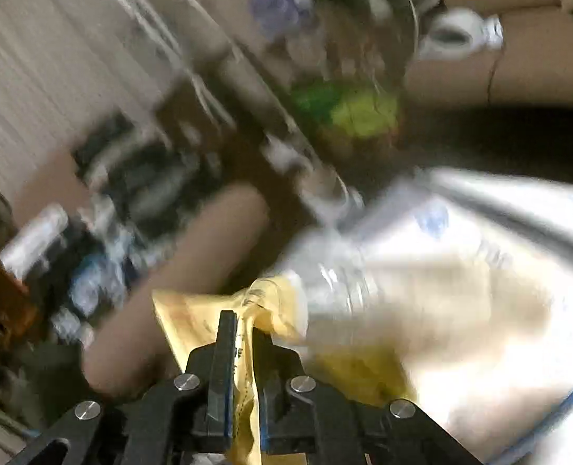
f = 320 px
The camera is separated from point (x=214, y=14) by 54.8 in.
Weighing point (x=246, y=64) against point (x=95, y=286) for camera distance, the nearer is point (x=95, y=286).
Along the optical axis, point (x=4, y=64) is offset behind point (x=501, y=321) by 25.0 in.
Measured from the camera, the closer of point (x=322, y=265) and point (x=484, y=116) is point (x=322, y=265).
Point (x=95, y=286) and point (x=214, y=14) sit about 57.5 in from each other.
